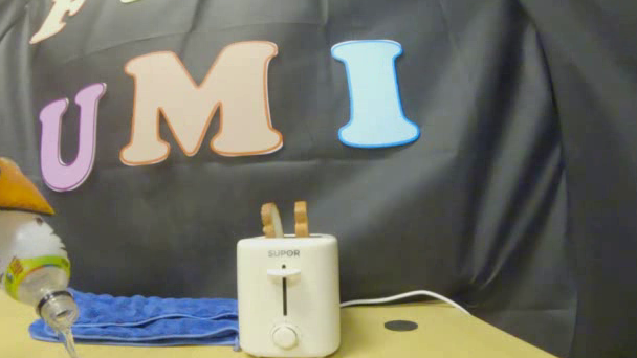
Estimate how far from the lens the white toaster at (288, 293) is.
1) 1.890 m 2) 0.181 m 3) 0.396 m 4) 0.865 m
3) 0.396 m
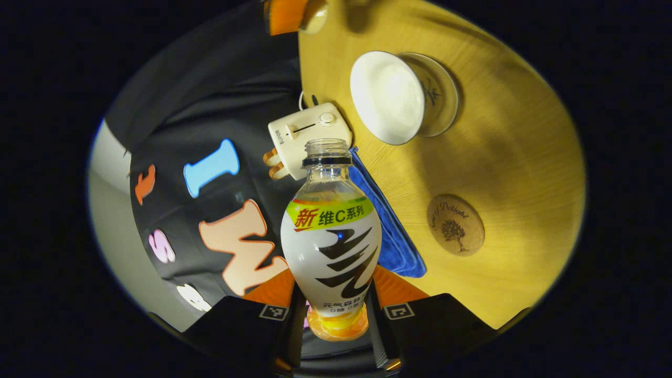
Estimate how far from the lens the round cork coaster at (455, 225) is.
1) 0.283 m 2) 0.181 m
2) 0.181 m
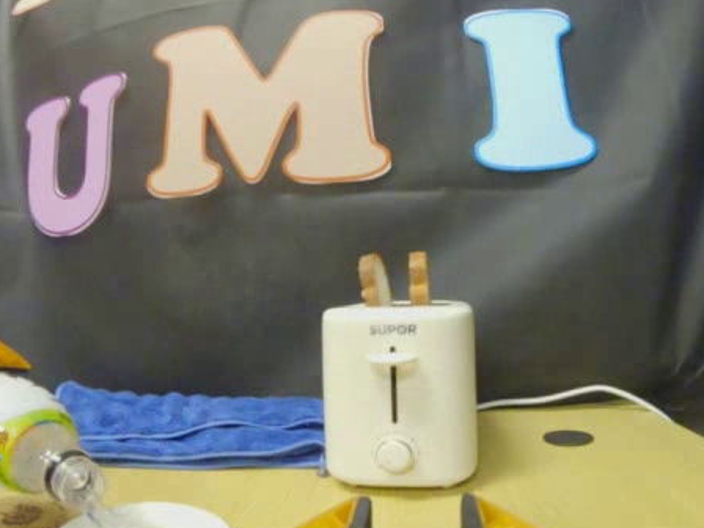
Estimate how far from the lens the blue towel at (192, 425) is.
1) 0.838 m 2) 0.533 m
2) 0.533 m
